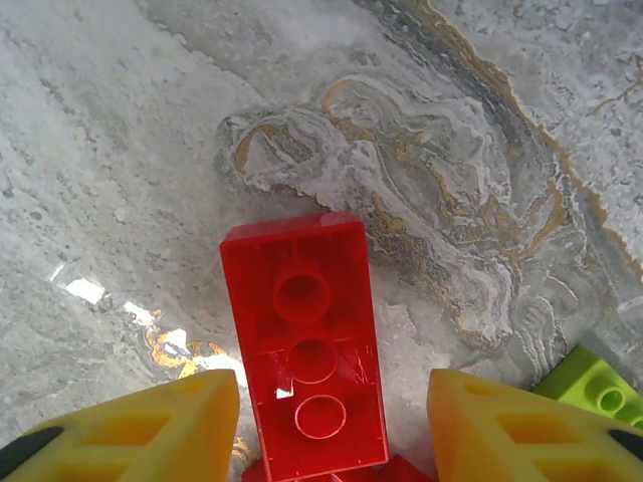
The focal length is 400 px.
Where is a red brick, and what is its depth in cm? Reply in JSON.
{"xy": [304, 342], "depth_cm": 9.5}
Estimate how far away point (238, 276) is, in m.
0.090
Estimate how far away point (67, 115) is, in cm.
9.7
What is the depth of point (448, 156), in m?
0.109
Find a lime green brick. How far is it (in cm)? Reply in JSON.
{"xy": [592, 387], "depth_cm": 12.0}
